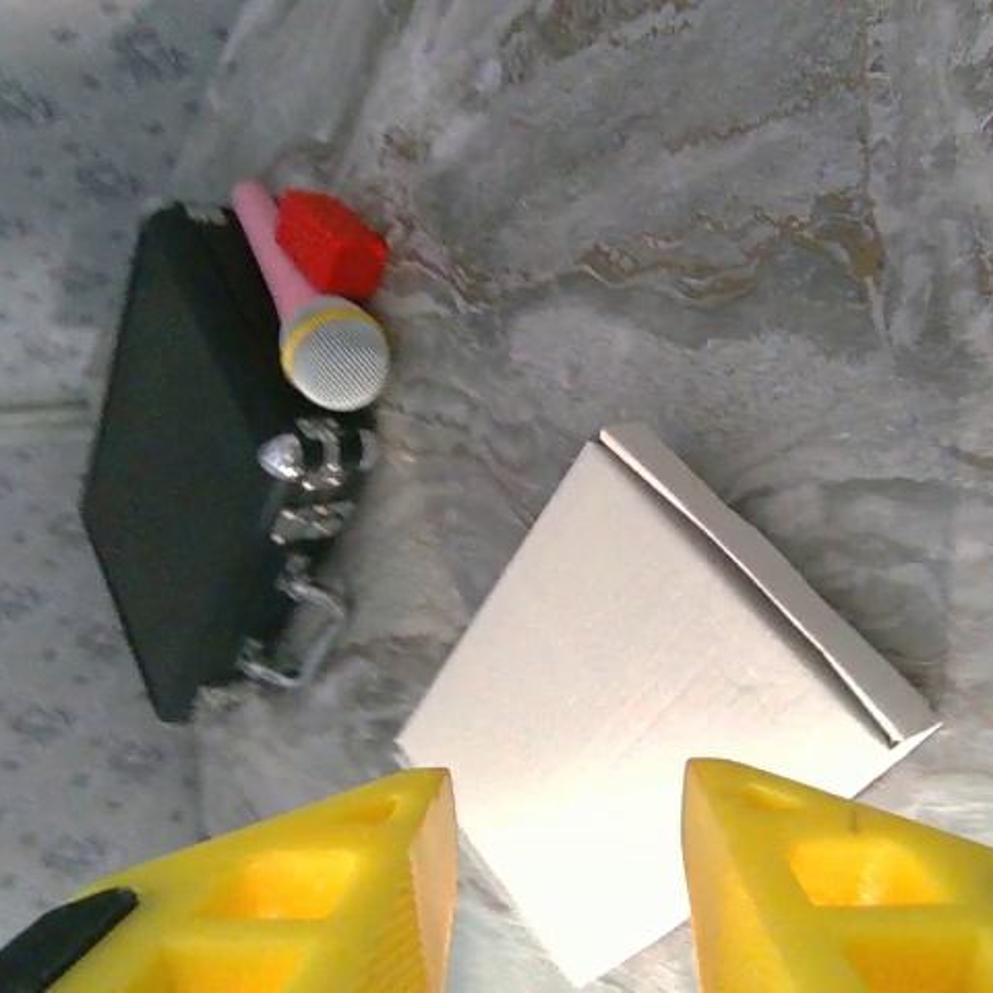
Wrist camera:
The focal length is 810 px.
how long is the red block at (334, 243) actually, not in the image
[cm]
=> 7.2 cm end to end.
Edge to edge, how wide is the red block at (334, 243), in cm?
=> I'd estimate 4.0 cm.
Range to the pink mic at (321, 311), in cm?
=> Roughly 39.0 cm from the viewpoint.
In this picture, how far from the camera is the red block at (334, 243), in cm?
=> The camera is 39.3 cm from the red block at (334, 243).
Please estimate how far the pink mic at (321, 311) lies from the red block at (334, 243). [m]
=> Somewhere around 0.035 m.
